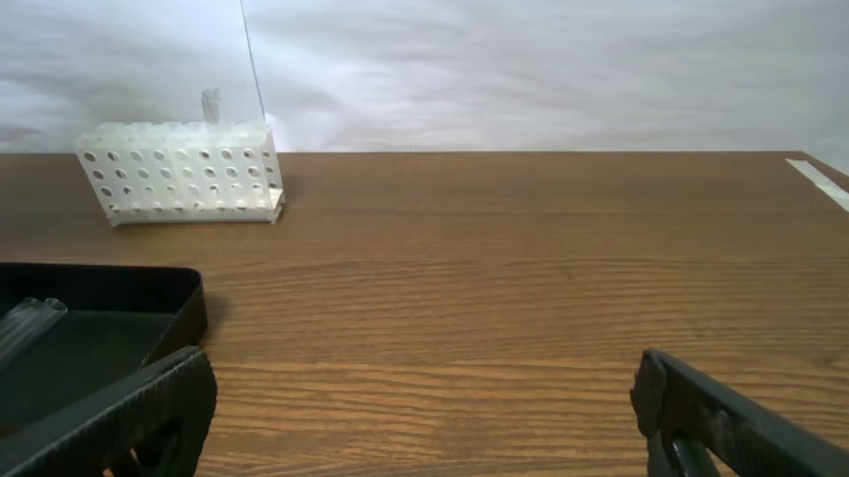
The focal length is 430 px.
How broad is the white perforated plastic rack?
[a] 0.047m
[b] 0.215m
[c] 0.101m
c

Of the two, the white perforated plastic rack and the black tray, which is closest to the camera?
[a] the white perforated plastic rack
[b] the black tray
b

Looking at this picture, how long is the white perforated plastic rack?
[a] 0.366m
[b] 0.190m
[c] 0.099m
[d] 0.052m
b

